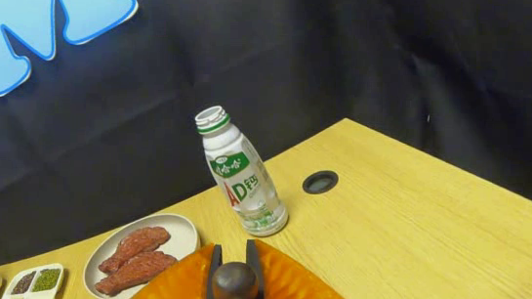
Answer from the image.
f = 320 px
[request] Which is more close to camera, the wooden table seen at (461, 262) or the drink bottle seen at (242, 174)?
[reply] wooden table
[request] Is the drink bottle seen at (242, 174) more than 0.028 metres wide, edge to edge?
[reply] yep
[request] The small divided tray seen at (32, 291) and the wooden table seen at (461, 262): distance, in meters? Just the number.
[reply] 0.631
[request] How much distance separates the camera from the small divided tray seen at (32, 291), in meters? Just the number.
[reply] 0.398
